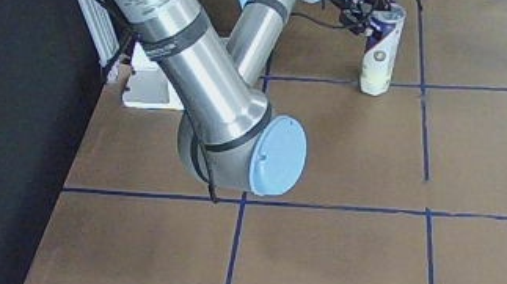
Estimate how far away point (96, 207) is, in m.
1.242
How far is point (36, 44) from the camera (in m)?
1.279
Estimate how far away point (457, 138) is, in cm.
136.7
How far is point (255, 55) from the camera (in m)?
0.979
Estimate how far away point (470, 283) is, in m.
1.139
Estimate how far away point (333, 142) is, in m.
1.355
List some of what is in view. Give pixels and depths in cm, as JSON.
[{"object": "clear tennis ball can", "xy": [386, 22], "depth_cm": 129.2}]
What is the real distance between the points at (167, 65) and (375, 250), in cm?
60.7
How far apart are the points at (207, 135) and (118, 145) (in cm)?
63.1
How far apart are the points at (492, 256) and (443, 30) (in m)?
0.728
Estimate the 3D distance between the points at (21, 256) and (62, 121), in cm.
36.6
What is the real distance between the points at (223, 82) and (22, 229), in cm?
79.3
